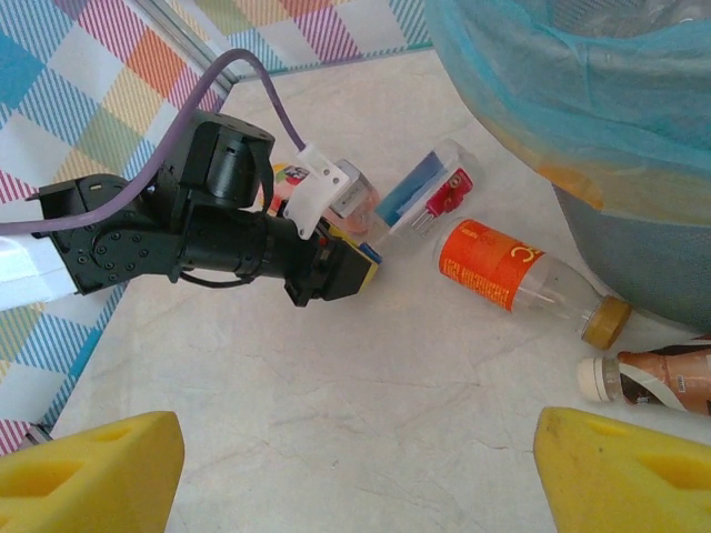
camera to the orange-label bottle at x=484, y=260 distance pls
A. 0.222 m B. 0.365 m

B.

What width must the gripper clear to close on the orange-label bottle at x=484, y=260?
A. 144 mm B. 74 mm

B.

